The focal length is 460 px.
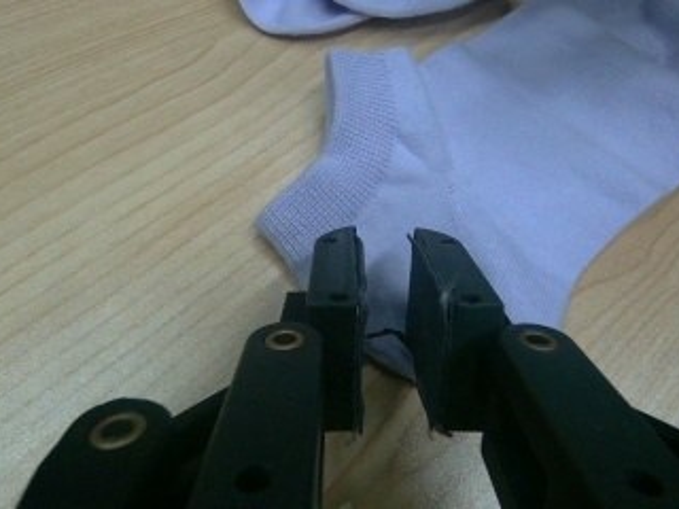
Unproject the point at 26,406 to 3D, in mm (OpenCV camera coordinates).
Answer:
(-65, 31, 94)

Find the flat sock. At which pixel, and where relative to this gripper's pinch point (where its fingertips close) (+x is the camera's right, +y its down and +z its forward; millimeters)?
[531,179], offset (43, -28, 17)

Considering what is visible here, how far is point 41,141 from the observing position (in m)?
0.128

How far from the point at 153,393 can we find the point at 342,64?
9.7cm

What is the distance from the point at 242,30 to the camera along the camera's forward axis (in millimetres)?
157

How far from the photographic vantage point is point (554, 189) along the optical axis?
0.421ft

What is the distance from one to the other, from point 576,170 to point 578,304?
0.041 metres

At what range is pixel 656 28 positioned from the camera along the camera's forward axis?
162 mm

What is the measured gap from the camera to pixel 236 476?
47 mm

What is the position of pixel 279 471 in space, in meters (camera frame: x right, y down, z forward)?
(-0.006, 0.022, 0.047)

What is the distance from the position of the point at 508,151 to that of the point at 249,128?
0.249 feet

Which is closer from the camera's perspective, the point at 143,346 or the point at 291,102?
the point at 143,346

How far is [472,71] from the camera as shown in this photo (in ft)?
0.486

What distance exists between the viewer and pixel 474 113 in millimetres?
139

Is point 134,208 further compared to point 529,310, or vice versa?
point 134,208

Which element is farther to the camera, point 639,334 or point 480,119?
point 480,119

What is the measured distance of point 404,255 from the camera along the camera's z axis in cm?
10.2

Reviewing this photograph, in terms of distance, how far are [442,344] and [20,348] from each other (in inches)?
3.58
